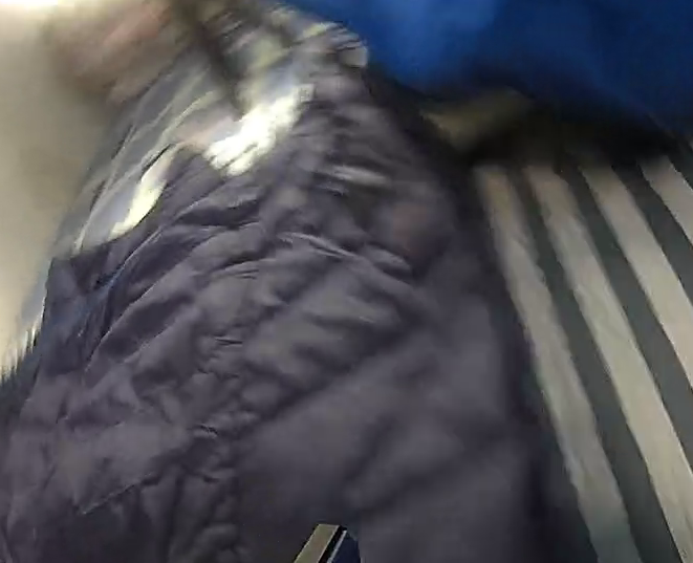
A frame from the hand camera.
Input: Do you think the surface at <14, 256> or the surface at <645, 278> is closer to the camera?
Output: the surface at <645, 278>
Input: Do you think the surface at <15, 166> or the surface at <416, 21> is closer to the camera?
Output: the surface at <416, 21>
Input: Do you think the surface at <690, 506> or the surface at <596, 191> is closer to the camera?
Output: the surface at <690, 506>
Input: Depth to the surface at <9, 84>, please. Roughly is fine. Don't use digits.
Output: one hundred centimetres
